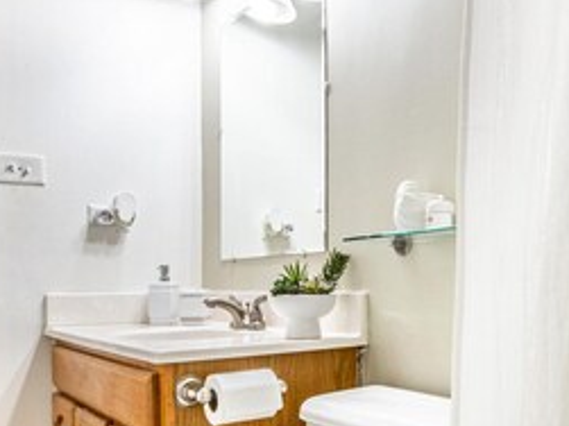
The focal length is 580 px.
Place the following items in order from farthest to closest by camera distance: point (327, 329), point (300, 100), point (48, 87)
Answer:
point (48, 87) > point (300, 100) > point (327, 329)

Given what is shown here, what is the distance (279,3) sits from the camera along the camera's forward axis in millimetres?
1903

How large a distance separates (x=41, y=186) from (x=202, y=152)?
535 mm

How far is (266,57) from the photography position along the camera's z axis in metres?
1.97

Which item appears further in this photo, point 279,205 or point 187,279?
point 187,279

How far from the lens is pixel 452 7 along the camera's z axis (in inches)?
50.2

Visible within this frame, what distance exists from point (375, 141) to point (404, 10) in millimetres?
308

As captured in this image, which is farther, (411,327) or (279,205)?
(279,205)

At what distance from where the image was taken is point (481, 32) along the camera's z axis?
2.09 feet

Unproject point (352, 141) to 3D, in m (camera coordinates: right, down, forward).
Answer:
(0.19, -0.18, 1.56)

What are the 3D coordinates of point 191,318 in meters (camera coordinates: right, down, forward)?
(-0.29, 0.36, 2.02)

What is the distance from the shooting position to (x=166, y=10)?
233 cm

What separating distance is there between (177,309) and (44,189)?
0.55m

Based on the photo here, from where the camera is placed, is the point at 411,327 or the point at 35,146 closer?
the point at 411,327

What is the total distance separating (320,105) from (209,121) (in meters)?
0.67

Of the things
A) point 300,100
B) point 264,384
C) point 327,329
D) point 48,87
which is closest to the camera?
point 264,384

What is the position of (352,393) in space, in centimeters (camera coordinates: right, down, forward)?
(15, 38, 118)

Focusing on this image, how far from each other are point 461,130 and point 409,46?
2.63ft

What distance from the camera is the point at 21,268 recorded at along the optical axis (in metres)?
1.99

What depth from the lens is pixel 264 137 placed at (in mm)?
1944

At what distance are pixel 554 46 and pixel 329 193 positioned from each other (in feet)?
3.41

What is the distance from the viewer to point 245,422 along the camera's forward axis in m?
1.21

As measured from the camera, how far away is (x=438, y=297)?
1.22 m
